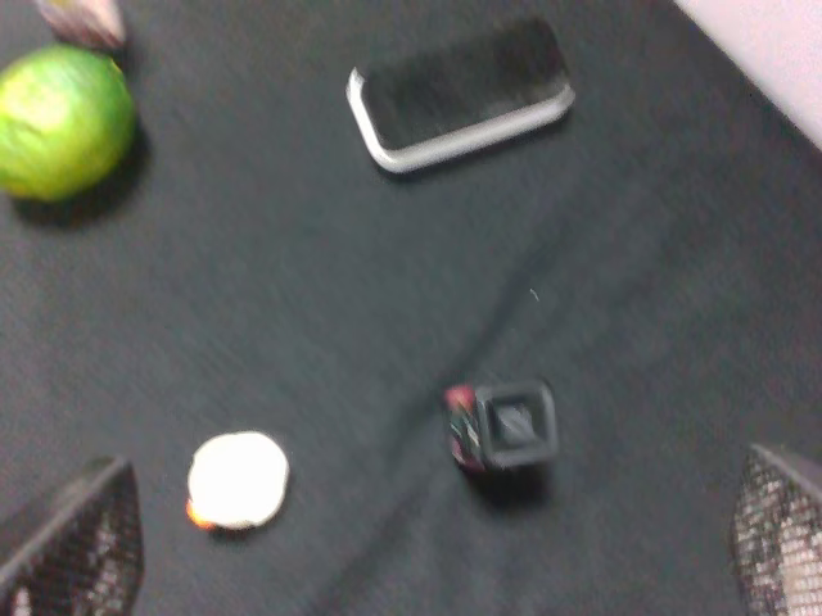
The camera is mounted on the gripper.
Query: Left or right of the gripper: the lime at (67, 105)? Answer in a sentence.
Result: To grasp the lime at (67, 105), the jaws have to slide left.
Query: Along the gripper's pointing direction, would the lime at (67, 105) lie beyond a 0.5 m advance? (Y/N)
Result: N
